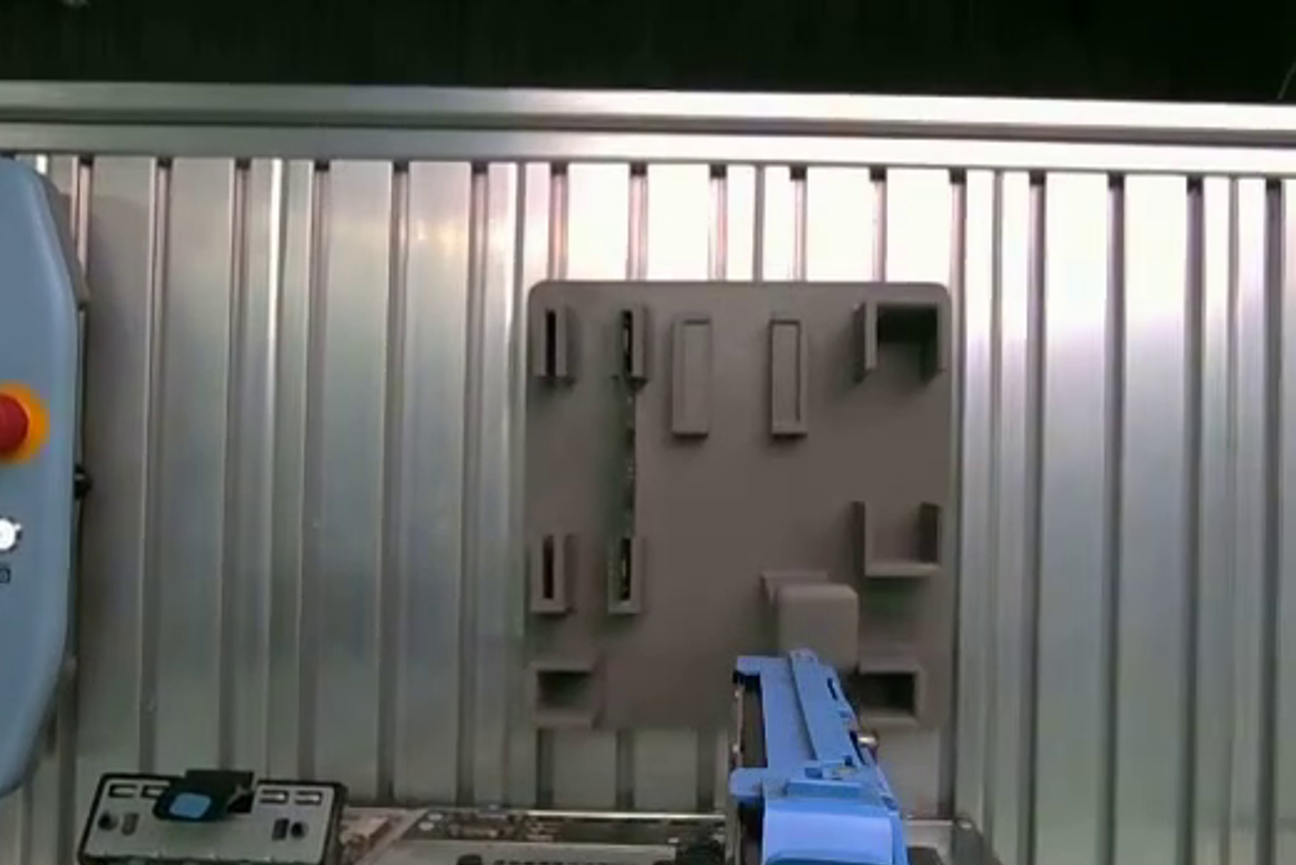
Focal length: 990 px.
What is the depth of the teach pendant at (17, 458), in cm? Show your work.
Actual span ≈ 28.6 cm
Endpoints: (17, 160), (17, 783)
Apparent span = 783 − 160 = 623 px
Distance from the camera = focal length × actual span / apparent span = 990 × 28.6 / 623 = 45.4 cm
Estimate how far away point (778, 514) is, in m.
0.476
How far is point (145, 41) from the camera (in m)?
1.308
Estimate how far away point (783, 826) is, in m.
0.129
